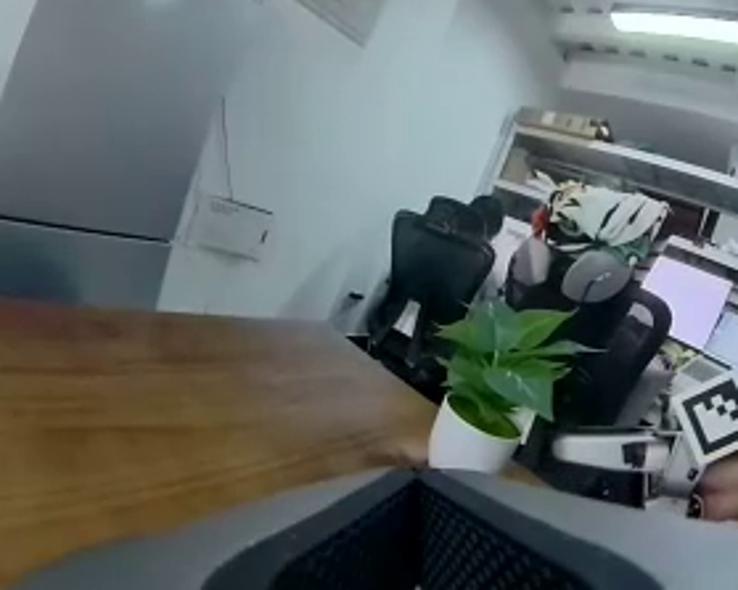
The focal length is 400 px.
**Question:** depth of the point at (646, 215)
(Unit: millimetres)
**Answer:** About 760 millimetres from the camera.

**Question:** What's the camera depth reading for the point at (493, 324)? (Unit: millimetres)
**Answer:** That's 410 millimetres.

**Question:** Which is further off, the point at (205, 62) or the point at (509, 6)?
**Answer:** The point at (509, 6) is the farther one.

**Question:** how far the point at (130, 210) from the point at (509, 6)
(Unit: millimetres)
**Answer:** Around 2443 millimetres.

